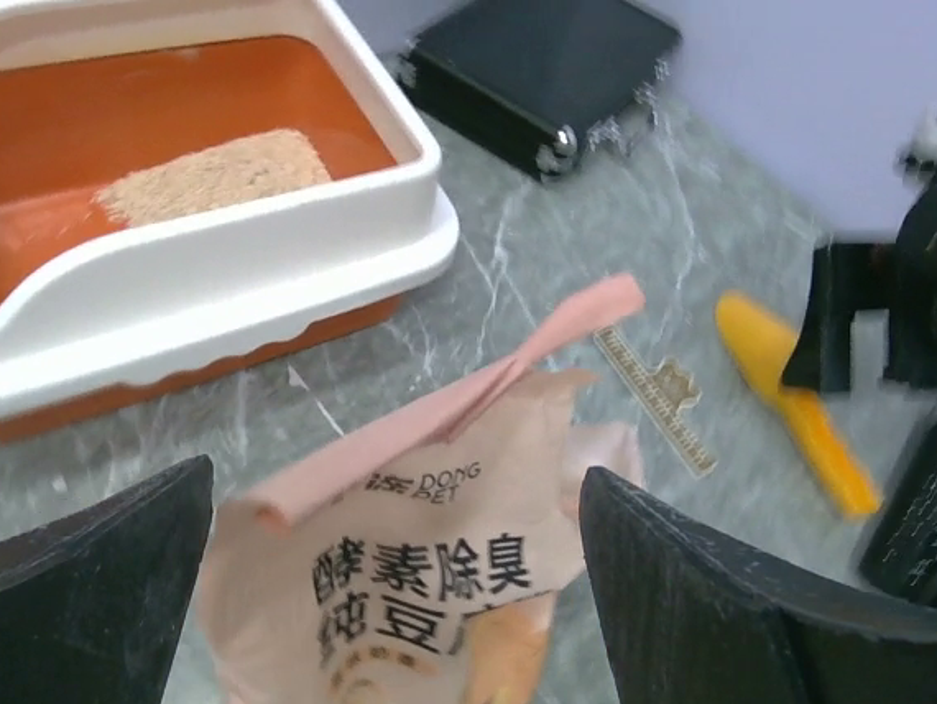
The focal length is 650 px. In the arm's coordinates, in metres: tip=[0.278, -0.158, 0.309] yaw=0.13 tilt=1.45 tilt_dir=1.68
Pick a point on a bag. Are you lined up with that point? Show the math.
Bag: pixel (380, 583)
Going straight down, the gripper lands at: (357, 604)
Error right in the picture ≈ 0.008 m
Error up in the picture ≈ 0.008 m
Picture right, in the arm's axes = (cos(yaw), sin(yaw)) = (cos(0.13), sin(0.13)) = (0.992, 0.130)
Picture up, in the arm's axes = (-sin(yaw), cos(yaw)) = (-0.130, 0.992)
Move = error right · picture right + error up · picture up = 0.008 · (0.992, 0.130) + 0.008 · (-0.130, 0.992) = (0.007, 0.009) m
Target = tip + move = (0.278, -0.158) + (0.007, 0.009) = (0.285, -0.149) m
Distance to move = √(0.007² + 0.009²) = 0.011 m
Lined up (within 0.02 m)? 0.011 < 0.02, so yes
